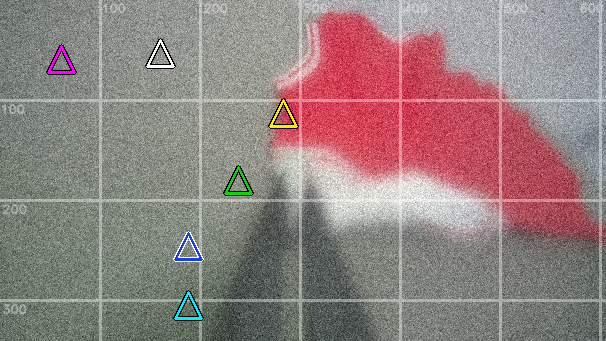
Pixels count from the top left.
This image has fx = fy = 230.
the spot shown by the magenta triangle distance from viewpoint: 0.156 meters
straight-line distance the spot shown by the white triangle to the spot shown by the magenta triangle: 0.065 meters
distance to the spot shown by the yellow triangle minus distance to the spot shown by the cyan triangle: 0.080 meters
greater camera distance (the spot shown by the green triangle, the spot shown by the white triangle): The spot shown by the white triangle
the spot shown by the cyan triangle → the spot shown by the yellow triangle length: 0.142 meters
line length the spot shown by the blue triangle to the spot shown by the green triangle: 0.047 meters
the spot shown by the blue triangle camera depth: 0.124 meters
